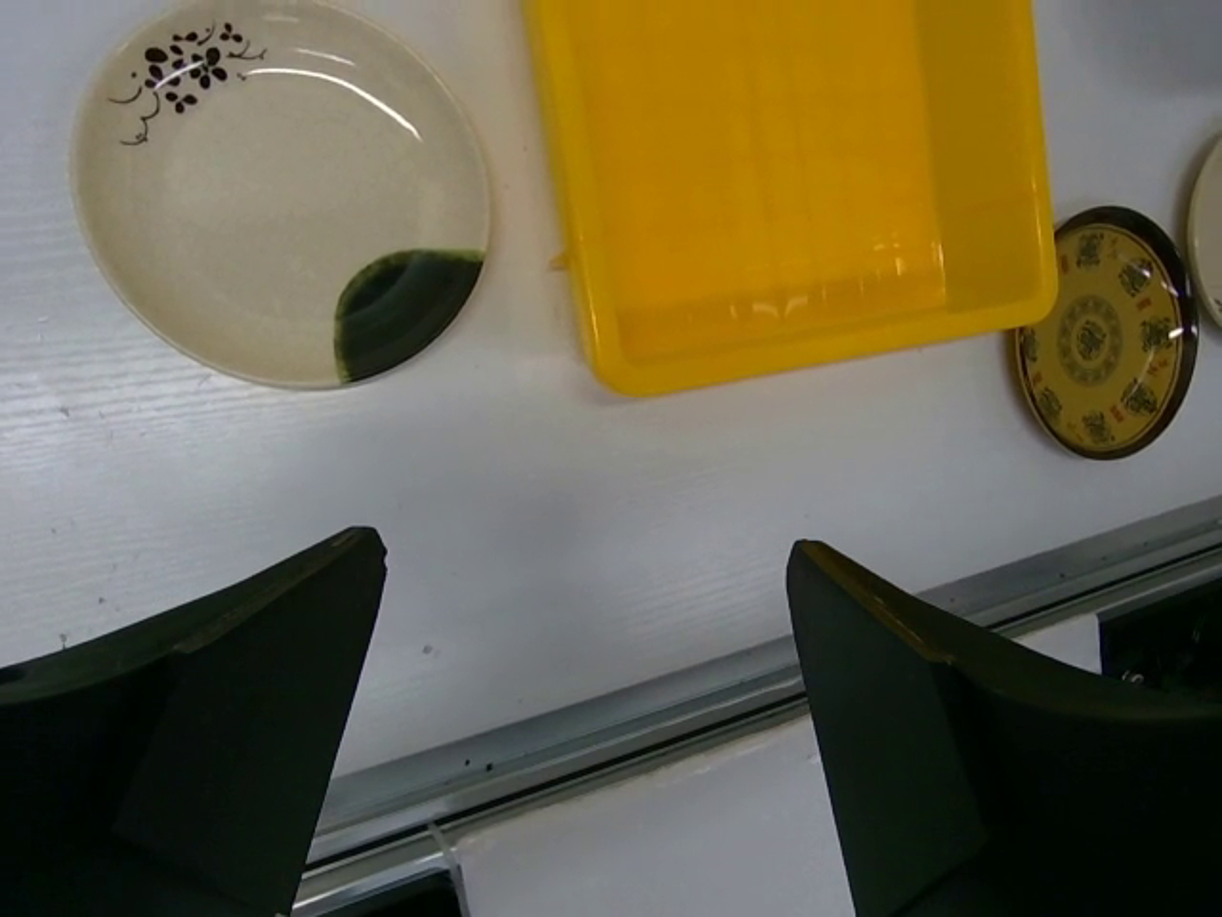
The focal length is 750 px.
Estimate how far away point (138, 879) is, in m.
0.077
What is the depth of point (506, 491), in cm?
34.2
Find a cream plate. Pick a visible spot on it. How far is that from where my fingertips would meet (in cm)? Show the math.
Where the fingertips would meet: pixel (580, 549), depth ~ 14.9 cm
Cream plate: pixel (277, 191), depth ~ 30.1 cm
Ahead = object depth - fingertip depth = 30.1 - 14.9 = 15.2 cm
Right of the fingertips ~ -12.9 cm
Down from the fingertips ~ -12.7 cm
Distance = sqrt(ahead**2 + right**2 + down**2) = sqrt(15.2**2 + (-12.9)**2 + (-12.7)**2) = 23.6 cm
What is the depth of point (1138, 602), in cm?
47.9
